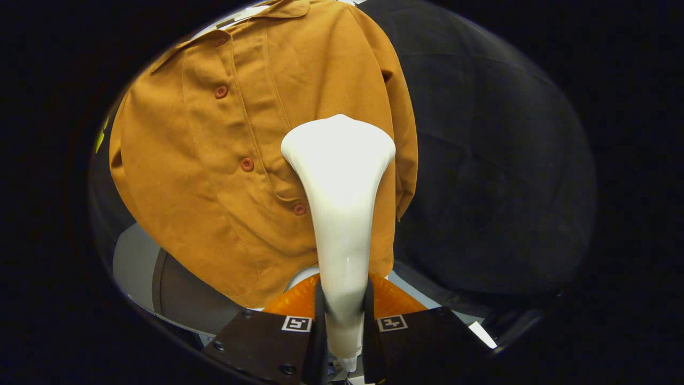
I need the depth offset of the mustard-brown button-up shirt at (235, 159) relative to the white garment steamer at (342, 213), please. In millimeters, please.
40
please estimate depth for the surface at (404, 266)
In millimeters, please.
837
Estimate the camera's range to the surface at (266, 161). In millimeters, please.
159
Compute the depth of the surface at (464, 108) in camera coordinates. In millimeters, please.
350
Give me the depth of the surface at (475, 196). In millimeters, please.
433
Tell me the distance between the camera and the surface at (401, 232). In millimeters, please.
804
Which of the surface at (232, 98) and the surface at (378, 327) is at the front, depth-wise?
surface at (378, 327)
